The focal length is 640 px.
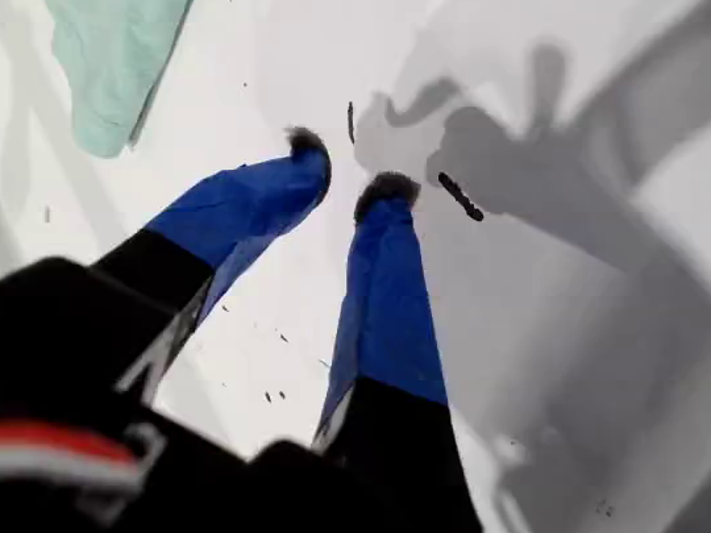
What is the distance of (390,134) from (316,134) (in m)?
0.029

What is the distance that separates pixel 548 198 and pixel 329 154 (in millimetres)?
69

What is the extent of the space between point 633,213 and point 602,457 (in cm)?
5.7

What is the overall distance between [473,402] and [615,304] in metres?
0.054

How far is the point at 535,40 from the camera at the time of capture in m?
0.131

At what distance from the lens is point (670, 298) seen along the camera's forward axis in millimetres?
126

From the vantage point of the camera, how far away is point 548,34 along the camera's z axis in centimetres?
12.8

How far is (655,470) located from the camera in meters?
0.139

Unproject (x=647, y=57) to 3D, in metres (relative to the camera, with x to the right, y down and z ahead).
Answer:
(0.053, -0.038, 0.116)

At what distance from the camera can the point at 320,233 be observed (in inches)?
7.82

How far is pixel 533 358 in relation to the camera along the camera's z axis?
155 mm

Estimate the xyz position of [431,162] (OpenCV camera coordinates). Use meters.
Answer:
(0.019, -0.026, 0.160)

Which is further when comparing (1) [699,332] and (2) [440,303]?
(2) [440,303]

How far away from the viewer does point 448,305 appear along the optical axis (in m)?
0.170

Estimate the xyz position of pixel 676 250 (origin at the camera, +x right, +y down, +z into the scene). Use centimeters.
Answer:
(6.1, -0.3, 12.3)

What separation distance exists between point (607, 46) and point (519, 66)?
0.020m

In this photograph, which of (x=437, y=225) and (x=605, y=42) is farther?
(x=437, y=225)

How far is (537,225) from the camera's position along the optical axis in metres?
0.144

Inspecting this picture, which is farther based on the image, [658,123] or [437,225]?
[437,225]

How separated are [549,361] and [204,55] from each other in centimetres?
14.9

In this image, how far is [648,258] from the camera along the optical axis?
12.7 centimetres
